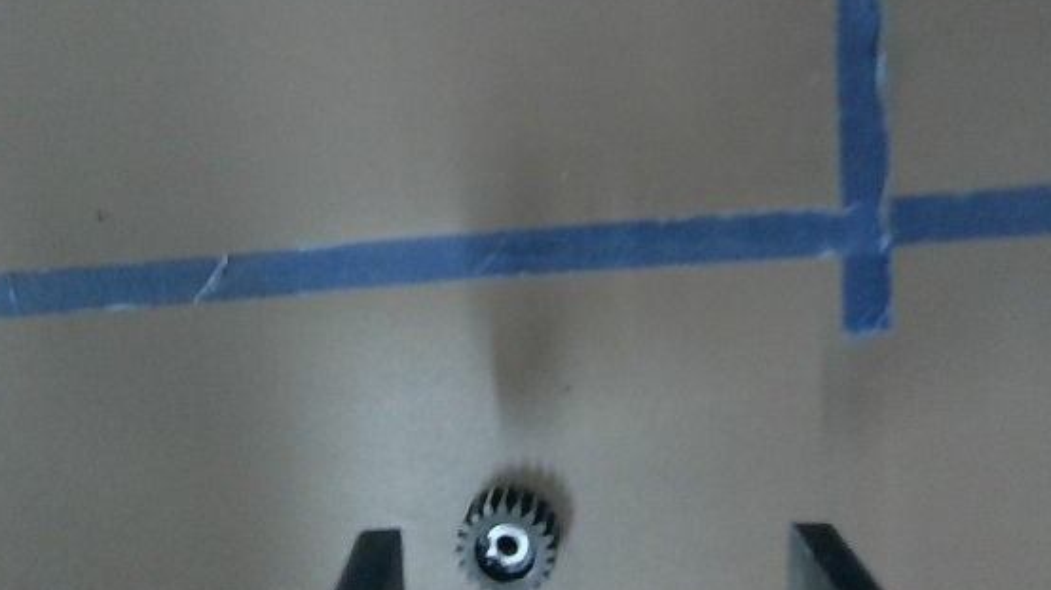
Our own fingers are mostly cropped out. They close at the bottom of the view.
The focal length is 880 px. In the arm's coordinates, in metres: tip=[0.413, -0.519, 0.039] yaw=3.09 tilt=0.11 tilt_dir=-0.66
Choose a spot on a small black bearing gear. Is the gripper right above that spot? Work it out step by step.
Small black bearing gear: pixel (509, 532)
Spot straight below the gripper: (596, 504)
Error right in the image ≈ -0.019 m
Error up in the image ≈ -0.006 m
Image right, in the arm's axes = (cos(yaw), sin(yaw)) = (cos(3.09), sin(3.09)) = (-0.999, 0.052)
Image up, in the arm's axes = (-sin(yaw), cos(yaw)) = (-0.052, -0.999)
Move = error right · image right + error up · image up = -0.019 · (-0.999, 0.052) + (-0.006) · (-0.052, -0.999) = (0.019, 0.005) m
Target = tip + move = (0.413, -0.519) + (0.019, 0.005) = (0.432, -0.514) m
Length of the move = √(0.019² + 0.005²) = 0.01965 m
Lined up (within 0.02 m)? 0.01965 < 0.02, so yes
